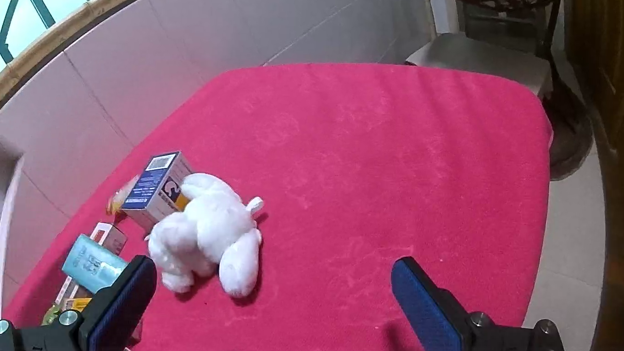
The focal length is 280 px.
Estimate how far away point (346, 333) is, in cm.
15.5
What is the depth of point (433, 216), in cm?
18.3
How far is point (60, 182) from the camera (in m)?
0.414
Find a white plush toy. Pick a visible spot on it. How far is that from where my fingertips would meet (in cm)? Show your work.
Where the fingertips would meet: pixel (275, 253), depth ~ 12.9 cm
White plush toy: pixel (215, 230), depth ~ 20.7 cm
Forward = object depth - fingertip depth = 20.7 - 12.9 = 7.8 cm
Right of the fingertips ~ -4.5 cm
Down from the fingertips ~ 0.5 cm
Total distance = sqrt(forward**2 + right**2 + down**2) = sqrt(7.8**2 + (-4.5)**2 + 0.5**2) = 9.0 cm
